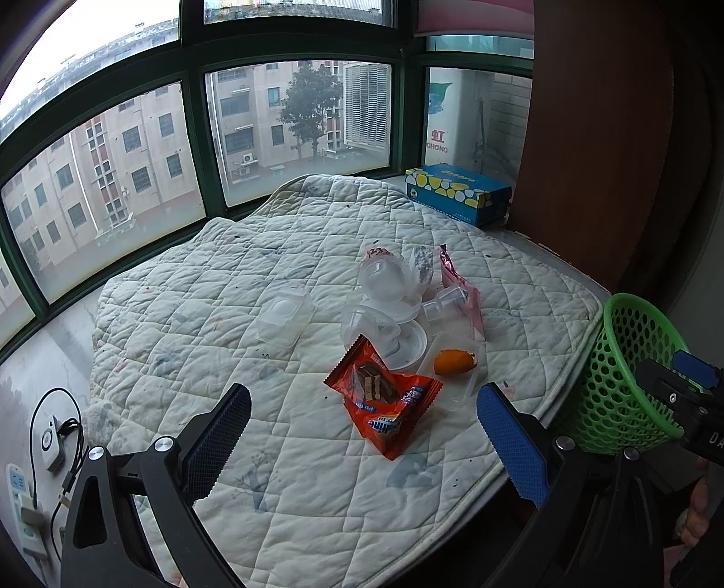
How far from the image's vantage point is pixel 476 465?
0.22m

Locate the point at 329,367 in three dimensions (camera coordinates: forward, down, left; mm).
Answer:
(314, 68, 37)

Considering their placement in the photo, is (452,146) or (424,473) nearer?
(424,473)

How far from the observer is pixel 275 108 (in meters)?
0.56

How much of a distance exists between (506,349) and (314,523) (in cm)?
29.4

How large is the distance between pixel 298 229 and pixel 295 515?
520mm

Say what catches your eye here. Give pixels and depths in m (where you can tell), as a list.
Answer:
- orange peel [454, 362]: 0.274 m
- clear box [283, 312]
- green mesh basket [634, 371]
- pink wrapper [471, 304]: 0.316 m
- orange-red snack wrapper [383, 403]: 0.244 m

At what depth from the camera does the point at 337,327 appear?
359 mm

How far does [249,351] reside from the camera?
0.33m

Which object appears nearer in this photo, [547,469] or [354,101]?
[547,469]

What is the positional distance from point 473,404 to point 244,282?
1.255 ft

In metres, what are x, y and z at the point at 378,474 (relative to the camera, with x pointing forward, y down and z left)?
(0.220, 0.151, -0.016)

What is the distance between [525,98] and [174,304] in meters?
1.45

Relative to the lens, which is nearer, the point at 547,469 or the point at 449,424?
the point at 547,469

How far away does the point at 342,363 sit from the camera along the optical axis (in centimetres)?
27.2

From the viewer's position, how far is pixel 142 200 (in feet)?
1.59

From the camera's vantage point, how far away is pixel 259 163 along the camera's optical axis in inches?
24.87

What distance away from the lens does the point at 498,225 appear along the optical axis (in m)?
0.58
